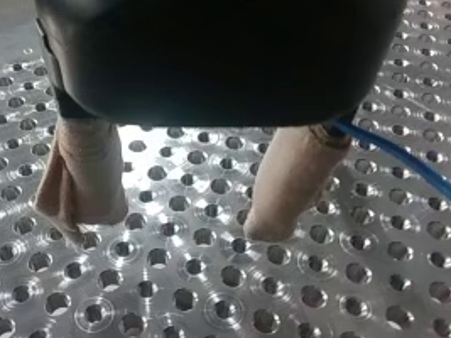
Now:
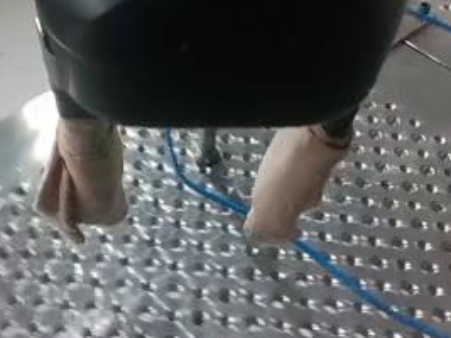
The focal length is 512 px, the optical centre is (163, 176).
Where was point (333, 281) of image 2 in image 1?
[407, 175]
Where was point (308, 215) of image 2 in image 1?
[383, 109]
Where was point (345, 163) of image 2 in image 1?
[439, 67]
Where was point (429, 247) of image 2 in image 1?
out of view
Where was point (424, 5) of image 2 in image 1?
out of view
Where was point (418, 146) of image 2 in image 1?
out of view
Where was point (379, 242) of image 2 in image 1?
out of view
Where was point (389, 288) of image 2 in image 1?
out of view
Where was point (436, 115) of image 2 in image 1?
out of view
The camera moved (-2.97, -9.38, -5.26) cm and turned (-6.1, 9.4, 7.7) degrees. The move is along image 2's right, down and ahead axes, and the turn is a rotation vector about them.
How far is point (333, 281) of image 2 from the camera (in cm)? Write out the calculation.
Same point in image 1: (407, 175)
Lens distortion: small
Corrected for the turn = (407, 175) rotated by (6.1, -9.4, -7.7) degrees = (307, 96)
Shift in y = 96 − 281 = -185 px
Pixels from centre = 96 − 176 = -80 px
Depth = (focal length × move down − pixels from centre × move ahead) ÷ shift = (512 × (-9.38) − (-80) × (-5.26)) ÷ (-185) = (-4802.56 − 420.8) ÷ (-185) = -5223.36 ÷ (-185) = 28.2 cm
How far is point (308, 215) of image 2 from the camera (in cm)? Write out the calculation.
Same point in image 1: (383, 109)
Lens distortion: small
Corrected for the turn = (383, 109) rotated by (6.1, -9.4, -7.7) degrees = (279, 35)
Shift in y = 35 − 215 = -180 px
Pixels from centre = 35 − 176 = -141 px
Depth = (focal length × move down − pixels from centre × move ahead) ÷ shift = (512 × (-9.38) − (-141) × (-5.26)) ÷ (-180) = (-4802.56 − 741.66) ÷ (-180) = -5544.22 ÷ (-180) = 30.8 cm
